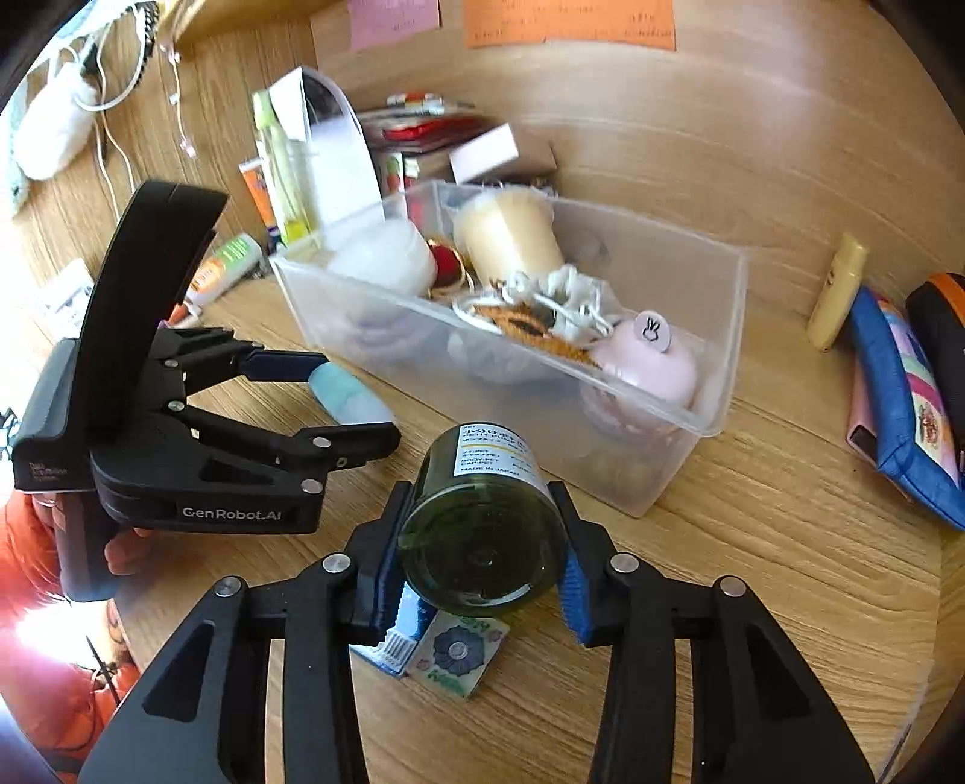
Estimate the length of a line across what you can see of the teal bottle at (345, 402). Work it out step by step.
Actual size ≈ 2.6 cm
Edges: (330, 418), (364, 384)
Size in the image = √((364 - 330)² + (418 - 384)²) = 48 px
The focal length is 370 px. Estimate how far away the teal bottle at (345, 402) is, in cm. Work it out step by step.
Depth = focal length × actual size / size in the image = 370 × 2.6 / 48 = 20.0 cm
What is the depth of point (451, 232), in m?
0.311
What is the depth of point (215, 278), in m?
0.341
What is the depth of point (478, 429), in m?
0.120
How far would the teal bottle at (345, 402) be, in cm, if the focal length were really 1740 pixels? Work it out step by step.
Depth = focal length × actual size / size in the image = 1740 × 2.6 / 48 = 94.2 cm
